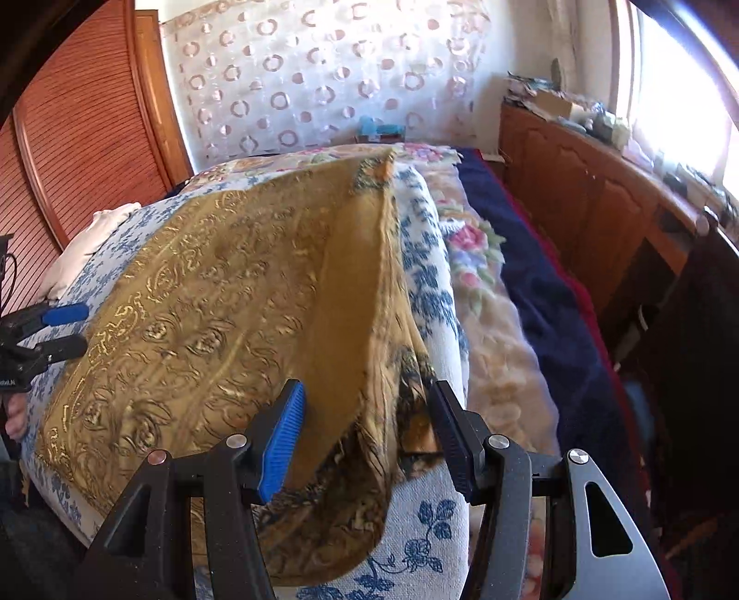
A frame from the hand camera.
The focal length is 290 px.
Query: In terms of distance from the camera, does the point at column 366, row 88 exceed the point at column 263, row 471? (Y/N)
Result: Y
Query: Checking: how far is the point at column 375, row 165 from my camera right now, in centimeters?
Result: Approx. 24.5 cm
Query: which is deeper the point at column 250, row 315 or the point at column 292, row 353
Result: The point at column 250, row 315
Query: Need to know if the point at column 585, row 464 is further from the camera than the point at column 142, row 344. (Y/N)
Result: N
